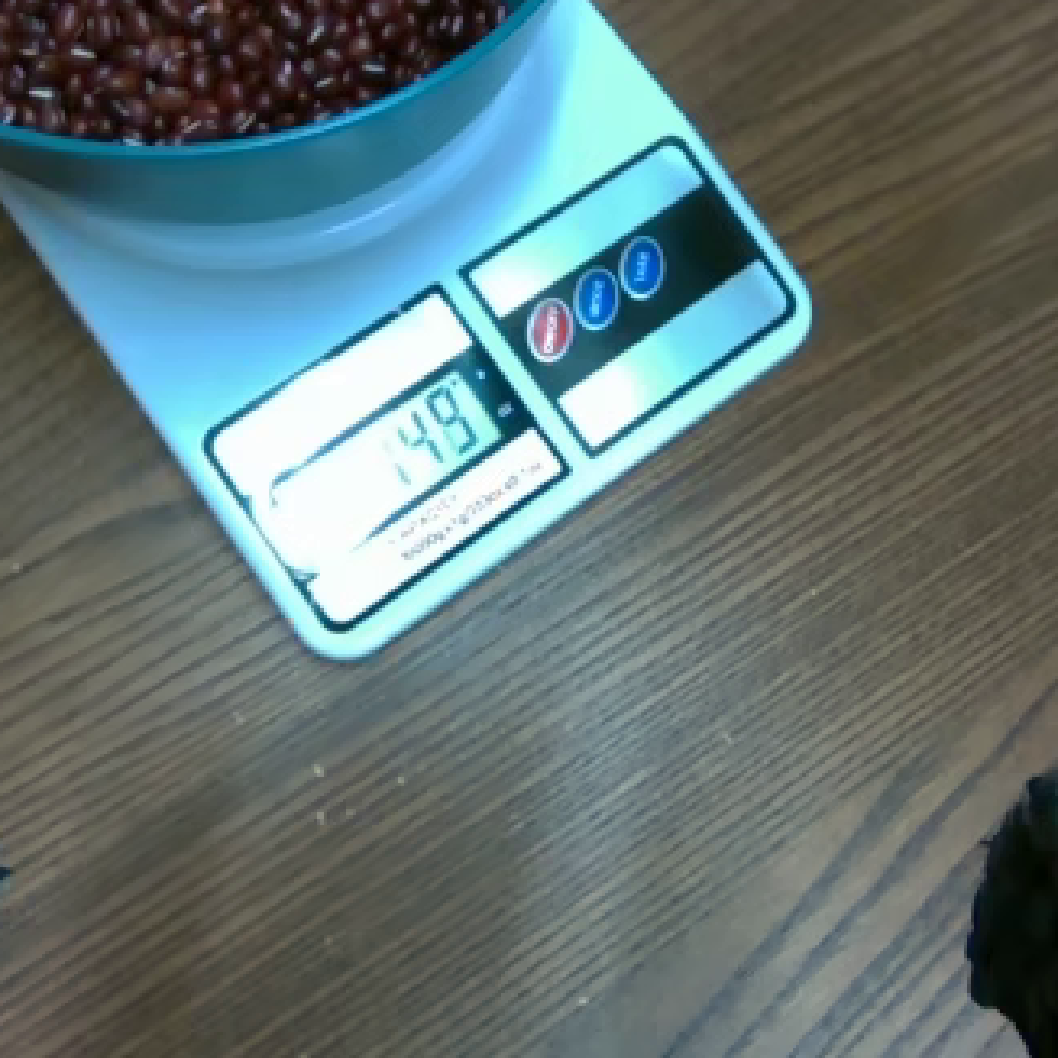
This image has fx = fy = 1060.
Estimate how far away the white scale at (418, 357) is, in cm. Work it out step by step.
True size ~ 15.0 cm
Edges: (156, 425), (655, 82)
Size in the image = sqrt((655 - 156)**2 + (425 - 82)**2) = 606 px
Distance = focal length * true size / size in the image = 1060 * 15.0 / 606 = 26.2 cm
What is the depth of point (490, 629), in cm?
25.6
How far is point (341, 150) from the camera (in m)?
0.186
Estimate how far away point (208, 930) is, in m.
0.236
